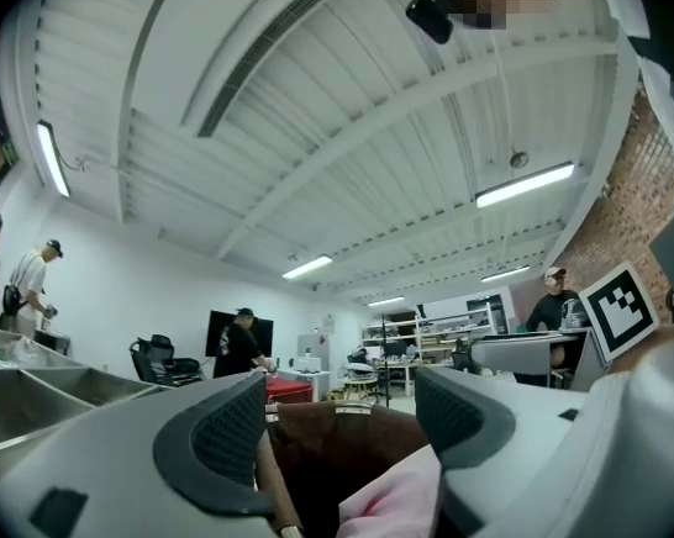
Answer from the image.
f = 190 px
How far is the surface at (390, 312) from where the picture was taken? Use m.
6.07 meters from the camera.
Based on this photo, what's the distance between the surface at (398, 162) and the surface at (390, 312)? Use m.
Looks like 5.20 meters.
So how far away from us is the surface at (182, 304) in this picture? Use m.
I'd estimate 2.58 meters.
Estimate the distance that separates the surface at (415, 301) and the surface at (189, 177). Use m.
Just about 6.05 meters.
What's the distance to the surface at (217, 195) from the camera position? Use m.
About 2.10 meters from the camera.
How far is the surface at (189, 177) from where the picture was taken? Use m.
It's roughly 1.76 meters from the lens.
